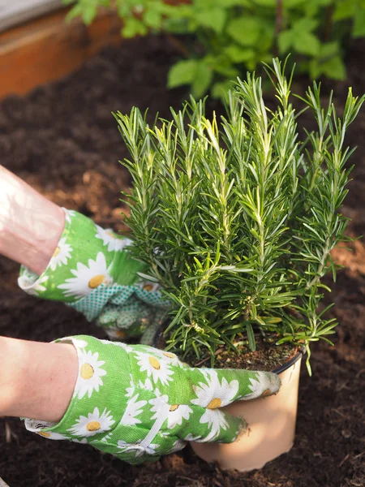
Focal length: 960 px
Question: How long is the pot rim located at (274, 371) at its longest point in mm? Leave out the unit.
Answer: 126

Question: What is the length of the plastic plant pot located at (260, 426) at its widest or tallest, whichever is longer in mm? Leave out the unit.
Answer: 128

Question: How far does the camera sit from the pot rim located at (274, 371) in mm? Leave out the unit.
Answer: 823

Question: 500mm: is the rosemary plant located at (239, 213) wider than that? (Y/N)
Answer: N

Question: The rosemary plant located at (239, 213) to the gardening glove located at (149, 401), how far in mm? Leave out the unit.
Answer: 169

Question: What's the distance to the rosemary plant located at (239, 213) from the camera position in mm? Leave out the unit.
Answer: 786

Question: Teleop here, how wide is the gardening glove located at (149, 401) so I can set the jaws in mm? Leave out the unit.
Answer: 92

